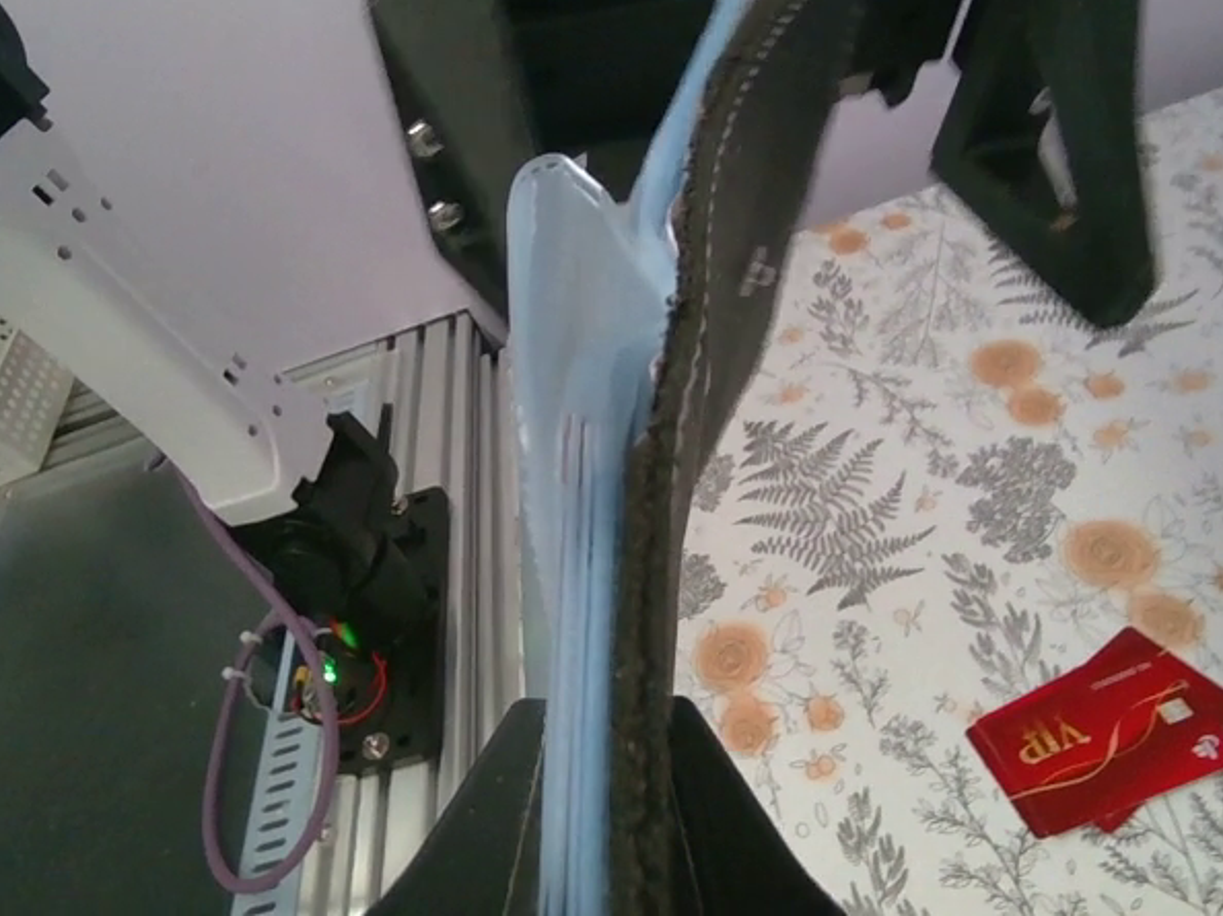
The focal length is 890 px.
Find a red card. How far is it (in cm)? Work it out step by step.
Location: (1110, 735)
Edge pixels: (1012, 798), (1209, 679)
Apparent size = √((1209 - 1012)² + (798 - 679)²) = 230 px
Physical size ≈ 10.2 cm
Distance from the camera = focal length × physical size / apparent size = 890 × 10.2 / 230 = 39.5 cm
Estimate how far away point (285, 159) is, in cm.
66.6
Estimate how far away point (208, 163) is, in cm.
66.4
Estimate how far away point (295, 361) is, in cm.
80.4
